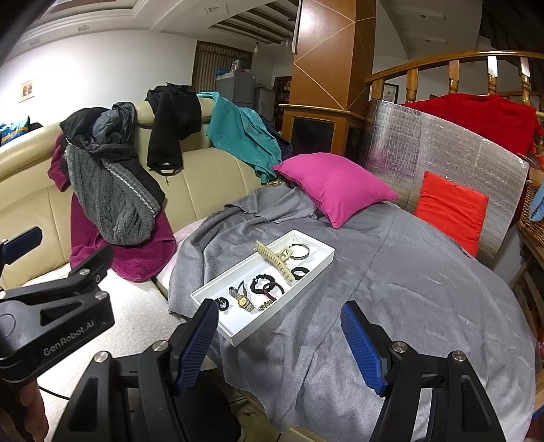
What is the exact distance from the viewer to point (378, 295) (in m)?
0.468

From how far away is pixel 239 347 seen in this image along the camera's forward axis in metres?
0.367

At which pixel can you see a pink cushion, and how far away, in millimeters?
(334, 185), 742 millimeters

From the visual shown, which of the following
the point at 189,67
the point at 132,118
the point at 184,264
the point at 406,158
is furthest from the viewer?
the point at 189,67

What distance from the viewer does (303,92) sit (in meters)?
1.106

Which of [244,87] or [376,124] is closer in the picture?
[376,124]

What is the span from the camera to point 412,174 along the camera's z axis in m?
1.028

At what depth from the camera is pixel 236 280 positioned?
1.579ft

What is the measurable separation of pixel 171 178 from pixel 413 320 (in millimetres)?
795

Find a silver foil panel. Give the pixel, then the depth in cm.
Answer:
[434, 144], 87.7 cm

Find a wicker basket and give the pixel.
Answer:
(542, 224)

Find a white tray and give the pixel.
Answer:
(319,261)

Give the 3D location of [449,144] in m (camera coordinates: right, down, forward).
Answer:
(0.912, -0.430, 0.816)

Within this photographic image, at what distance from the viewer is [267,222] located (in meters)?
0.764

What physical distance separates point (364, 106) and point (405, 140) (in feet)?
1.088

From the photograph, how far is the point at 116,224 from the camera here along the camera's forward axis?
49.7 cm

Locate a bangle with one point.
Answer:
[301, 250]

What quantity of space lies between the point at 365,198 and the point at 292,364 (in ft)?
2.084

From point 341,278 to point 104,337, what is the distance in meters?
0.560

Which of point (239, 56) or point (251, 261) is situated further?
point (239, 56)

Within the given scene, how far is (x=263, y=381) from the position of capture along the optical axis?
34.0 cm

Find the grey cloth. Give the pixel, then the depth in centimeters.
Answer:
[399,296], 46.2 centimeters

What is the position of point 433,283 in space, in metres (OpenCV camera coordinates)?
(0.482, 0.171, 0.504)
